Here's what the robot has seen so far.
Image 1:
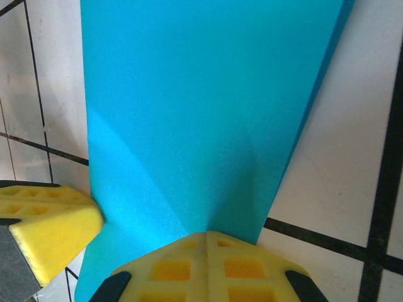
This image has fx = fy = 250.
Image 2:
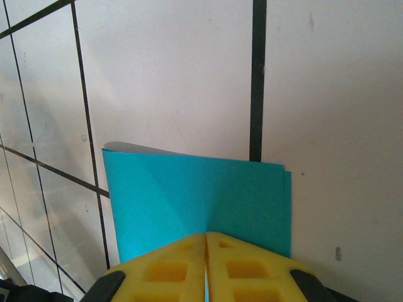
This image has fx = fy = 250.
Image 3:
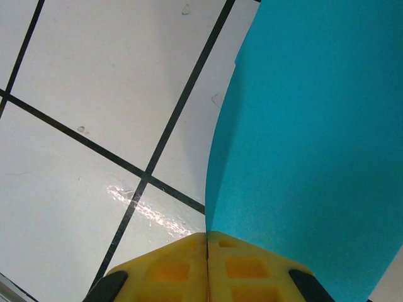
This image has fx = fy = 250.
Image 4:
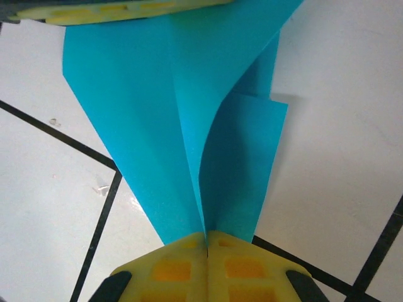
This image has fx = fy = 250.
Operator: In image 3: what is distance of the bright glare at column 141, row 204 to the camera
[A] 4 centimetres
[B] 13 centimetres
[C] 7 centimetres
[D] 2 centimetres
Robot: B
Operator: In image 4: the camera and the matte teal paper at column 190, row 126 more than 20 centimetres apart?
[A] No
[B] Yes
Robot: A
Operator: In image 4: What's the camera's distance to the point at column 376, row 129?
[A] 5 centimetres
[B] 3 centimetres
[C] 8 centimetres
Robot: C
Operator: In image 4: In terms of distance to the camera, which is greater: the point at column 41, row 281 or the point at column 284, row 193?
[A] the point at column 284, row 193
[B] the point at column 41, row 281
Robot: B
